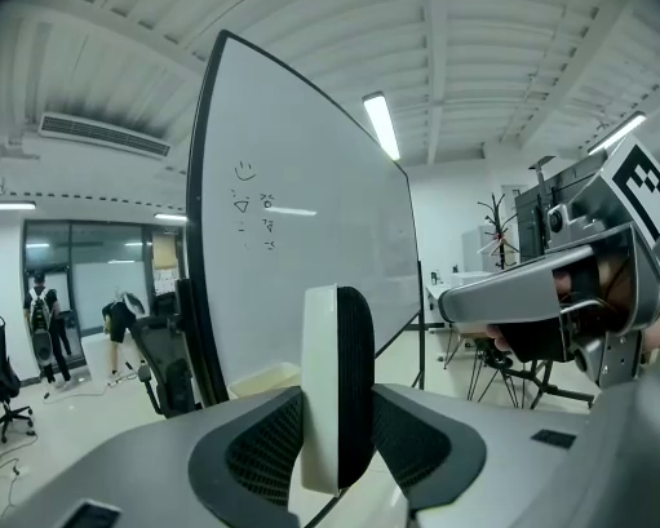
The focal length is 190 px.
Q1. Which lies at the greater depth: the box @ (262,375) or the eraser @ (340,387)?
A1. box

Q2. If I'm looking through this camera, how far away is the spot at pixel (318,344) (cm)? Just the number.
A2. 10.3

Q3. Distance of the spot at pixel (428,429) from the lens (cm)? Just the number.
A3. 5.4

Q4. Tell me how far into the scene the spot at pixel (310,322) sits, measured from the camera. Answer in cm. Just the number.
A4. 10.9

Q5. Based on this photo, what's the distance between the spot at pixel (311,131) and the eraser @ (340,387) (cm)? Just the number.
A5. 57.1

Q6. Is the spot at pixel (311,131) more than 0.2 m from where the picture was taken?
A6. yes

